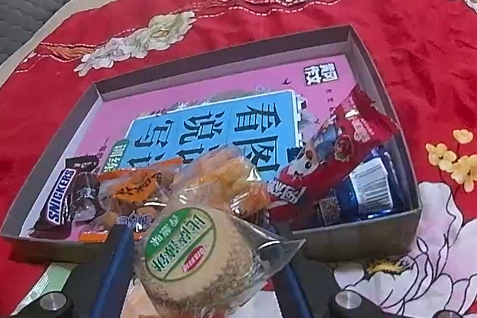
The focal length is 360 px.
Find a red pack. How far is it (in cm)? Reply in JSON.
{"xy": [355, 126], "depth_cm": 15.6}
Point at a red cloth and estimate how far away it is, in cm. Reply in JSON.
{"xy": [447, 53], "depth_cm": 26.7}
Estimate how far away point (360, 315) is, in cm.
6.9
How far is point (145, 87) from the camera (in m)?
0.40
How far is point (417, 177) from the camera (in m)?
0.20
